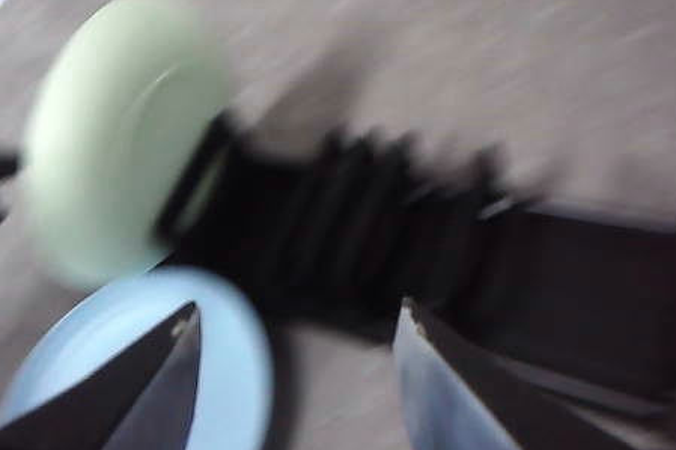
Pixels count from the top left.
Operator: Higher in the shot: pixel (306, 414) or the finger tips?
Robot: the finger tips
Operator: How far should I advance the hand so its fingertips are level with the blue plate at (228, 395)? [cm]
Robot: 24.7
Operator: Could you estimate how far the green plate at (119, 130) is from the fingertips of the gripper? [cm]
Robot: 27.6
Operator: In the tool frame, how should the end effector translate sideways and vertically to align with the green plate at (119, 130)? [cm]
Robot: 10.0 left; 3.3 down
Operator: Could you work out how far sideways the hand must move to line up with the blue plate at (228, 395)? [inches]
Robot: 1.8 left
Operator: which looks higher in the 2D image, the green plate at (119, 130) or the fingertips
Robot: the green plate at (119, 130)
